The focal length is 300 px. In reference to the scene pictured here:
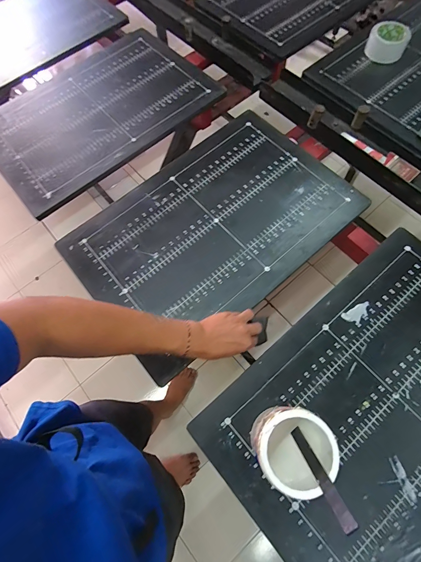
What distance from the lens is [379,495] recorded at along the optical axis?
475 mm

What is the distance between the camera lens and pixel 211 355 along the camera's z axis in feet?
1.574

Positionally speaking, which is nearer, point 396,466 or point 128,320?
point 128,320

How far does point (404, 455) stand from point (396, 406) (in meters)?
0.074

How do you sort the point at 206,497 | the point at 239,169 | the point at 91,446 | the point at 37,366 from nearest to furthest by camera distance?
the point at 91,446, the point at 239,169, the point at 206,497, the point at 37,366

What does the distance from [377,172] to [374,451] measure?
58.6 cm

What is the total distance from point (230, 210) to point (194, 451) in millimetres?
1089

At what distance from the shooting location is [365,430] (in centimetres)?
50.9

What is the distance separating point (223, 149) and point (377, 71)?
568 mm

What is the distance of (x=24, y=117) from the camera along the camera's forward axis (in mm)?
836

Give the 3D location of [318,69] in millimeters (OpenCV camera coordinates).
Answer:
(304, -594, 840)

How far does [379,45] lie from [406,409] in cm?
94.7

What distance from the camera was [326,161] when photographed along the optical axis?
1.857m

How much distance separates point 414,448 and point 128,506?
18.19 inches

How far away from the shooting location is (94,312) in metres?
0.366

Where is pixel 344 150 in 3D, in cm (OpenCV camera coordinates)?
(32.6, -31.7, 72.9)

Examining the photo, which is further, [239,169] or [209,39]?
[209,39]

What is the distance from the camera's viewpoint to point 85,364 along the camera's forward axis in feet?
4.766

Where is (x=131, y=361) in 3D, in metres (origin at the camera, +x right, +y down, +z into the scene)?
(-0.406, 0.414, 1.541)

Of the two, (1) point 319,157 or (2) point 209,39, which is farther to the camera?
(2) point 209,39

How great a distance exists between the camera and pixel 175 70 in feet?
2.898

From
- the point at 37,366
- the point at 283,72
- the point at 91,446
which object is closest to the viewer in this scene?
the point at 91,446

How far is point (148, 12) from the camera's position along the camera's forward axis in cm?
116.0
